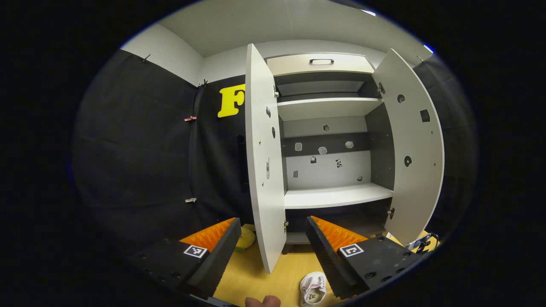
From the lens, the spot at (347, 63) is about 41.4 cm away.
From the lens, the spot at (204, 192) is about 93.3 cm away.
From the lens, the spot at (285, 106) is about 55.1 cm away.
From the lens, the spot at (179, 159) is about 82.6 cm away.
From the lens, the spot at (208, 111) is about 98.9 cm away.
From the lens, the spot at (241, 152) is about 95.7 cm away.
